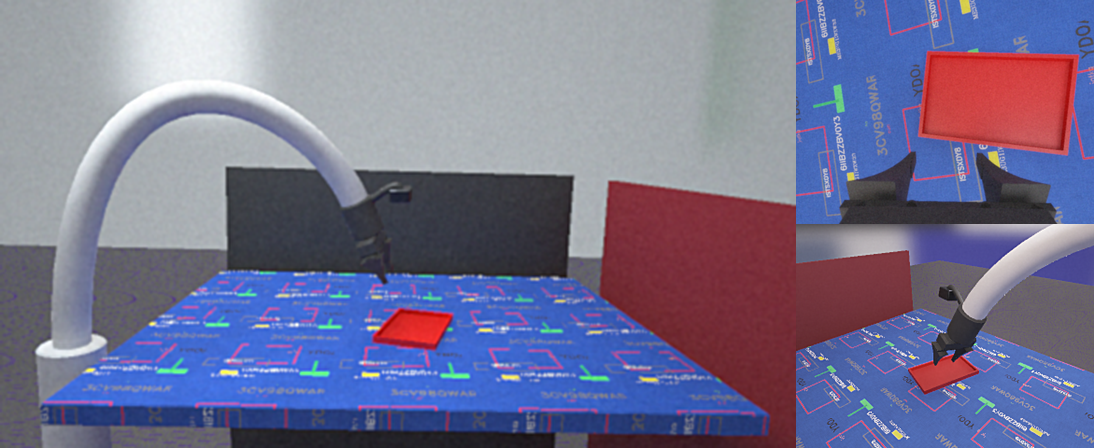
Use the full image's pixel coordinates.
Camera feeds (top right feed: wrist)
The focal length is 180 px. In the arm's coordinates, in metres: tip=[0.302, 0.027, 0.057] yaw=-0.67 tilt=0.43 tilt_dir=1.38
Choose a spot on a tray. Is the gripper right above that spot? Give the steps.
Tray: at (1000, 100)
Going straight down, the gripper lands at: (958, 147)
Error right in the image: about 0.049 m
Error up in the image: about 0.058 m
Image right, in the arm's axes = (cos(yaw), sin(yaw)) = (cos(-0.67), sin(-0.67)) = (0.784, -0.621)
Image up, in the arm's axes = (-sin(yaw), cos(yaw)) = (0.621, 0.784)
Move = error right * image right + error up * image up = 0.049 * (0.784, -0.621) + 0.058 * (0.621, 0.784) = (0.074, 0.015) m
Goal = tip + move = (0.302, 0.027) + (0.074, 0.015) = (0.376, 0.042) m
Distance to move = sqrt(0.074^2 + 0.015^2) = 0.076 m
Lined up (within 0.02 m)? 0.076 >= 0.02, so no
